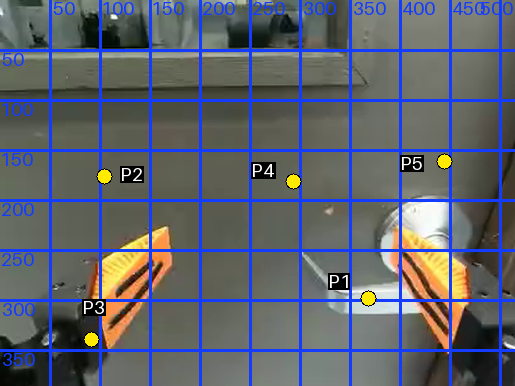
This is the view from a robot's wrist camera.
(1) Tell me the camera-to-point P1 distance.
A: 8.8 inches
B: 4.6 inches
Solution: A
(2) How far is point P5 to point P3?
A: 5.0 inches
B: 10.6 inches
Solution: B
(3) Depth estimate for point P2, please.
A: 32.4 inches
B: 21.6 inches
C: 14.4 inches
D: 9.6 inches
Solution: D
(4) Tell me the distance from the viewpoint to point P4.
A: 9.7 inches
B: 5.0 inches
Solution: A
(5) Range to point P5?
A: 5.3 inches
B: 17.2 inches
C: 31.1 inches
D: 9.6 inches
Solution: D
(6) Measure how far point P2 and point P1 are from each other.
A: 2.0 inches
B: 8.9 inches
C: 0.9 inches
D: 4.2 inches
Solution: B
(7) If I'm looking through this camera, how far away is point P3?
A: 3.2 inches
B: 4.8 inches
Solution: B
